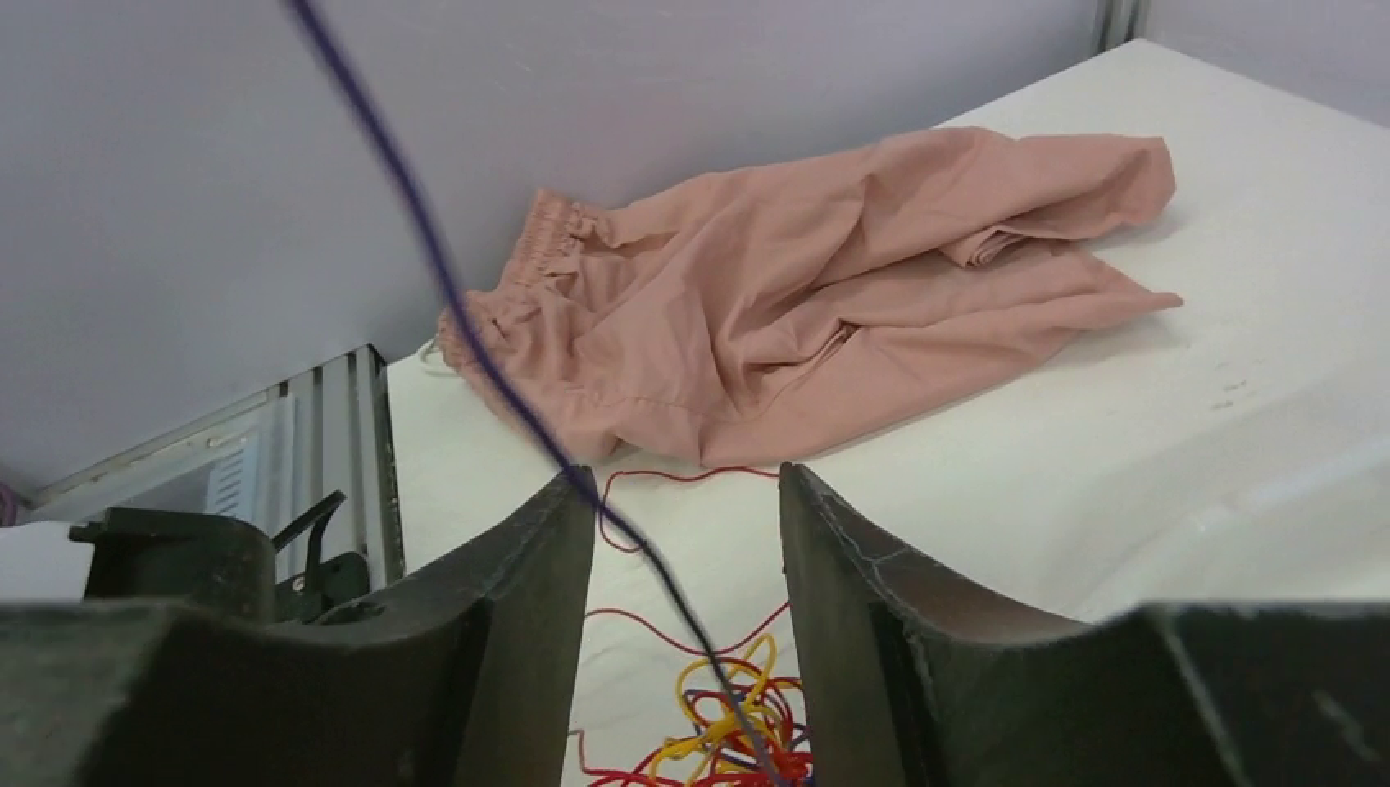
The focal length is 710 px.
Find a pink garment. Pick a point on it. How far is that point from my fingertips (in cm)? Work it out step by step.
Where the fingertips would meet: at (683, 475), depth ≈ 15.0 cm
Pink garment: at (726, 323), depth ≈ 42.7 cm
Forward = object depth − fingertip depth = 42.7 − 15.0 = 27.7 cm
Right of the fingertips ≈ 2.3 cm
Down from the fingertips ≈ -6.0 cm
Distance = √(forward² + right² + down²) = √(27.7² + 2.3² + (-6.0)²) = 28.4 cm
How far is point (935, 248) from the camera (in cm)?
47.8
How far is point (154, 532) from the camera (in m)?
0.279
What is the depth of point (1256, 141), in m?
0.493
